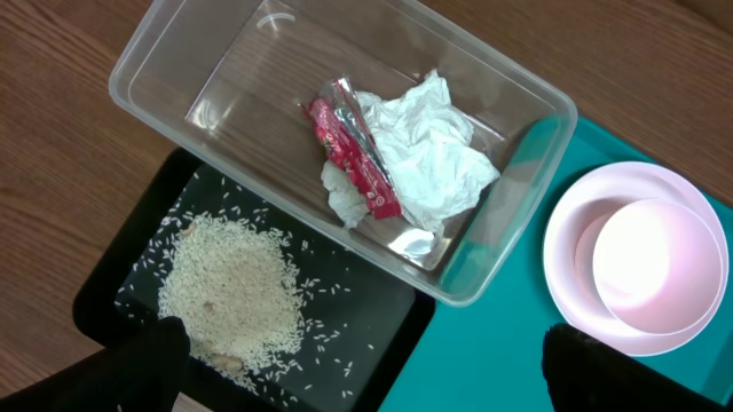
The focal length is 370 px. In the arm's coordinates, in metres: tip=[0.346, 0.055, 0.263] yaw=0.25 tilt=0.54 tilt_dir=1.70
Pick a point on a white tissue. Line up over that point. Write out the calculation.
White tissue: at (441, 172)
Where the gripper would land: (346, 263)
Gap right in the picture ≈ 0.086 m
Gap up in the picture ≈ 0.087 m
Picture right, in the arm's axes = (cos(yaw), sin(yaw)) = (cos(0.25), sin(0.25)) = (0.969, 0.247)
Picture up, in the arm's axes = (-sin(yaw), cos(yaw)) = (-0.247, 0.969)
Move = gap right * picture right + gap up * picture up = 0.086 * (0.969, 0.247) + 0.087 * (-0.247, 0.969) = (0.062, 0.106) m
Target = tip + move = (0.346, 0.055) + (0.062, 0.106) = (0.408, 0.161) m
Distance to move = sqrt(0.062^2 + 0.106^2) = 0.123 m
Lined up before moving (within 0.02 m)? 0.123 >= 0.02, so no
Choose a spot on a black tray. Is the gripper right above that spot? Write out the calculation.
Black tray: at (383, 299)
Where the gripper would land: (346, 263)
Gap right in the picture ≈ 0.036 m
Gap up in the picture ≈ -0.035 m
Picture right, in the arm's axes = (cos(yaw), sin(yaw)) = (cos(0.25), sin(0.25)) = (0.969, 0.247)
Picture up, in the arm's axes = (-sin(yaw), cos(yaw)) = (-0.247, 0.969)
Move = gap right * picture right + gap up * picture up = 0.036 * (0.969, 0.247) + (-0.035) * (-0.247, 0.969) = (0.044, -0.025) m
Target = tip + move = (0.346, 0.055) + (0.044, -0.025) = (0.390, 0.030) m
Distance to move = sqrt(0.044^2 + (-0.025)^2) = 0.051 m
Lined up (within 0.02 m)? 0.051 >= 0.02, so no
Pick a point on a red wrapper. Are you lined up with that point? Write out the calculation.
Red wrapper: at (335, 110)
Where the gripper would land: (346, 263)
Gap right in the picture ≈ -0.013 m
Gap up in the picture ≈ 0.134 m
Picture right, in the arm's axes = (cos(yaw), sin(yaw)) = (cos(0.25), sin(0.25)) = (0.969, 0.247)
Picture up, in the arm's axes = (-sin(yaw), cos(yaw)) = (-0.247, 0.969)
Move = gap right * picture right + gap up * picture up = -0.013 * (0.969, 0.247) + 0.134 * (-0.247, 0.969) = (-0.046, 0.127) m
Target = tip + move = (0.346, 0.055) + (-0.046, 0.127) = (0.300, 0.182) m
Distance to move = sqrt((-0.046)^2 + 0.127^2) = 0.135 m
Lined up (within 0.02 m)? 0.135 >= 0.02, so no
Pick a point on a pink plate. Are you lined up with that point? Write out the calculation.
Pink plate: at (627, 182)
Where the gripper would land: (346, 263)
Gap right in the picture ≈ 0.281 m
Gap up in the picture ≈ 0.084 m
Picture right, in the arm's axes = (cos(yaw), sin(yaw)) = (cos(0.25), sin(0.25)) = (0.969, 0.247)
Picture up, in the arm's axes = (-sin(yaw), cos(yaw)) = (-0.247, 0.969)
Move = gap right * picture right + gap up * picture up = 0.281 * (0.969, 0.247) + 0.084 * (-0.247, 0.969) = (0.252, 0.151) m
Target = tip + move = (0.346, 0.055) + (0.252, 0.151) = (0.598, 0.206) m
Distance to move = sqrt(0.252^2 + 0.151^2) = 0.294 m
Lined up (within 0.02 m)? 0.294 >= 0.02, so no
